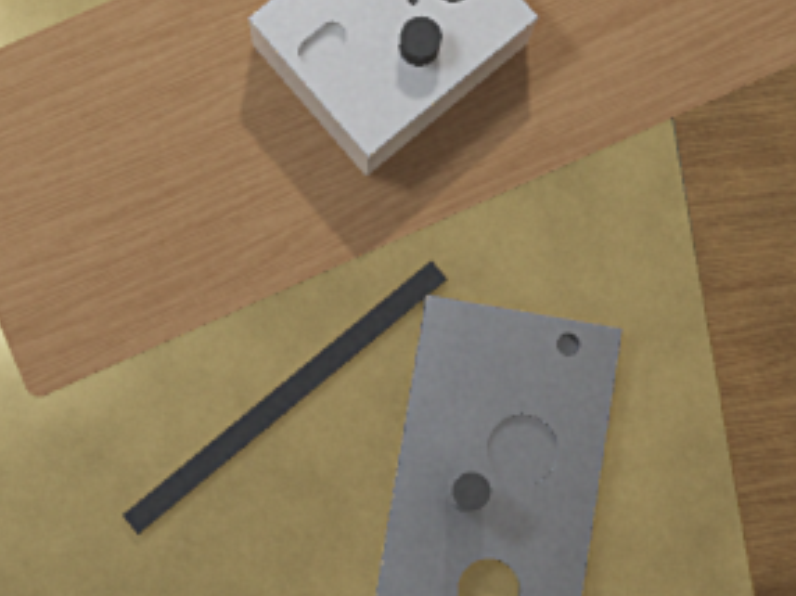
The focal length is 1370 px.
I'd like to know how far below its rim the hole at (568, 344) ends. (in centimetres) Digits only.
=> 1.3
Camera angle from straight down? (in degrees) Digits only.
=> 10
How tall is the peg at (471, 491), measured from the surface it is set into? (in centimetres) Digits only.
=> 4.0
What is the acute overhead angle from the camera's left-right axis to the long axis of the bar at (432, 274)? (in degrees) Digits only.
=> 40
